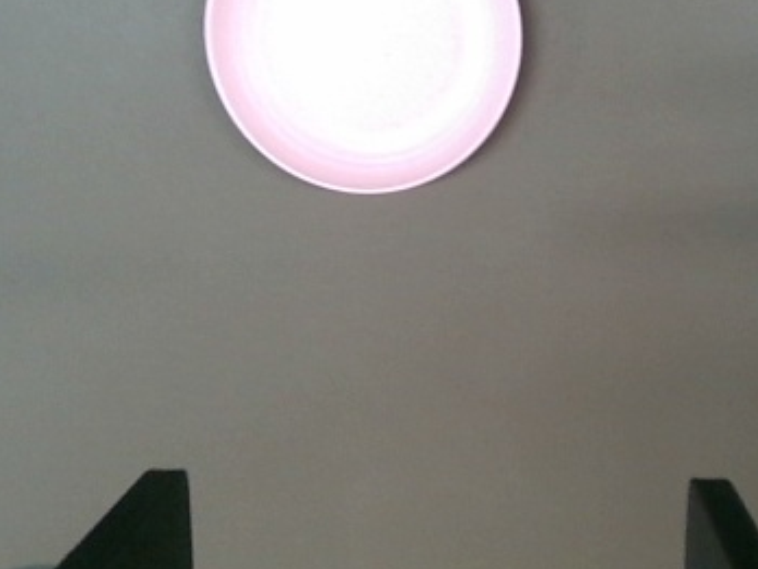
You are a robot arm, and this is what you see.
For alignment with the pink plate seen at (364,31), the direction of travel is left.
The approach-axis offset between the TCP and the pink plate is 39.5 cm.
